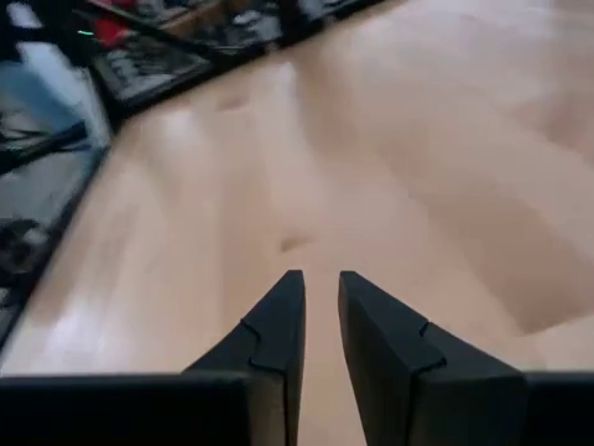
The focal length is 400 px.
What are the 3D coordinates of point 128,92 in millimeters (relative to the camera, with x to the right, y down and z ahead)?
(-314, -243, 733)

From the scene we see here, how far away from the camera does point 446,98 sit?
352 mm

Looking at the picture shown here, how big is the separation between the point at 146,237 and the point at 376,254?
0.219m

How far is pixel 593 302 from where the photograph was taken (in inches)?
6.77

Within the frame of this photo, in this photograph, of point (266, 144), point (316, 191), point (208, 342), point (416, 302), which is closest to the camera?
point (416, 302)

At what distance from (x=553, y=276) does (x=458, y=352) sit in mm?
155

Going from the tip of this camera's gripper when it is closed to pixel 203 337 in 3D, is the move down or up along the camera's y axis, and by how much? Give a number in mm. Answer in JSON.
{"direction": "down", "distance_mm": 51}

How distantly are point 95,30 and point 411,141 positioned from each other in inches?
24.58

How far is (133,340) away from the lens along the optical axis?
261 mm

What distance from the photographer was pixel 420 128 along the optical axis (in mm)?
330

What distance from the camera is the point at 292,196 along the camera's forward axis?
323 millimetres

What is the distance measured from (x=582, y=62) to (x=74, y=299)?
1.472ft

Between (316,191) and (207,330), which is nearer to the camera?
(207,330)

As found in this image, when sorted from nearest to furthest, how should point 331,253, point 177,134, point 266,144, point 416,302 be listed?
point 416,302 < point 331,253 < point 266,144 < point 177,134

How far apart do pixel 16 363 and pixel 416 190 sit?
31.2 cm

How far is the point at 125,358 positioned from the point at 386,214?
190 millimetres

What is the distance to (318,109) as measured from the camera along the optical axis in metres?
0.435

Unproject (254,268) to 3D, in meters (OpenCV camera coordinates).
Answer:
(-0.029, 0.030, 0.271)

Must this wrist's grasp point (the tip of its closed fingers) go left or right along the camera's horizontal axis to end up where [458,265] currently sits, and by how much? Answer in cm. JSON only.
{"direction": "right", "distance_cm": 7.7}

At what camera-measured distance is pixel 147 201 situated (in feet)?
1.370

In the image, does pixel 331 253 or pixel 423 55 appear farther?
pixel 423 55

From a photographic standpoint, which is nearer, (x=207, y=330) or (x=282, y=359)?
(x=282, y=359)

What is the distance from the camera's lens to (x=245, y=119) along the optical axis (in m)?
0.496

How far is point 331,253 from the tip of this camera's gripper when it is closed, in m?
0.146

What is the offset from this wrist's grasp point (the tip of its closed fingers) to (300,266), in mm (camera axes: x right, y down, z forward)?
(-6, 10, 146)

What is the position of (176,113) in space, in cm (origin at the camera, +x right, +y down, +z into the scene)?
(-19.4, -17.6, 63.7)

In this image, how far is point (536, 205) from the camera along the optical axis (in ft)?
0.736
